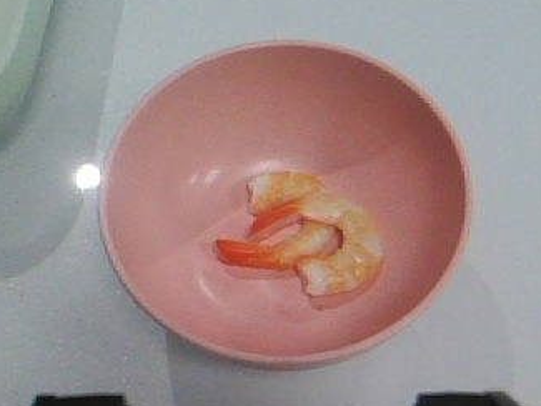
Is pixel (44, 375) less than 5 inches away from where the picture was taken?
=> No
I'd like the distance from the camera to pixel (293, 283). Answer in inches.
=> Approximately 13.0 inches
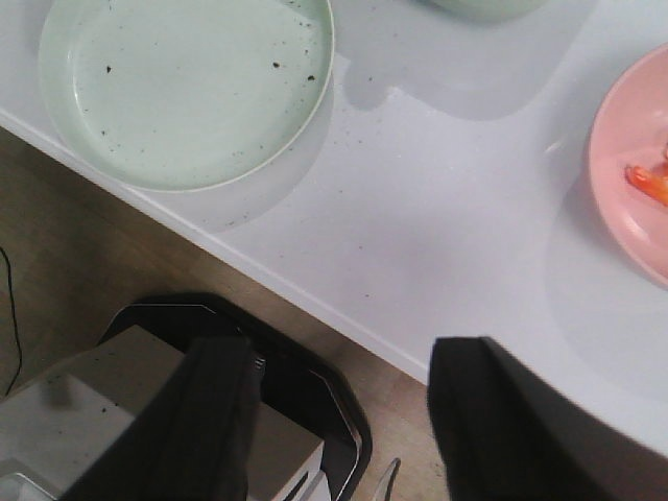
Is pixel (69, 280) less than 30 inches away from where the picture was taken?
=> No
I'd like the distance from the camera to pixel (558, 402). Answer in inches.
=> Approximately 3.3 inches
